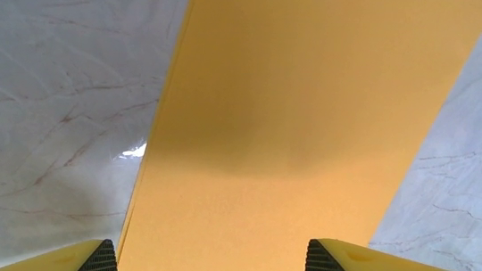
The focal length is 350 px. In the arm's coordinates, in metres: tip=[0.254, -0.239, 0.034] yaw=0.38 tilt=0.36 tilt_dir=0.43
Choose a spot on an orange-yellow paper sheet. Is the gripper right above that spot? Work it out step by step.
Orange-yellow paper sheet: at (334, 20)
Spot straight below the gripper: (189, 214)
Offset right in the image ≈ 0.042 m
Offset up in the image ≈ 0.056 m
Image right, in the arm's axes = (cos(yaw), sin(yaw)) = (cos(0.38), sin(0.38)) = (0.929, 0.371)
Image up, in the arm's axes = (-sin(yaw), cos(yaw)) = (-0.371, 0.929)
Move = offset right × image right + offset up × image up = 0.042 × (0.929, 0.371) + 0.056 × (-0.371, 0.929) = (0.018, 0.068) m
Goal = tip + move = (0.254, -0.239) + (0.018, 0.068) = (0.272, -0.171) m
Length of the move = √(0.018² + 0.068²) = 0.070 m
Lined up (within 0.02 m)? 0.070 ≥ 0.02, so no
